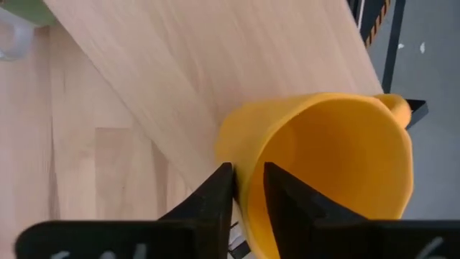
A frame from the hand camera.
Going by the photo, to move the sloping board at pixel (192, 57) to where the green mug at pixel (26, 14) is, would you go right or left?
left
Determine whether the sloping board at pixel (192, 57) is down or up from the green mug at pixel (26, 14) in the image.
down
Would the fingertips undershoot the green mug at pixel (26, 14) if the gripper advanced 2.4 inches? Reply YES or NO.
YES
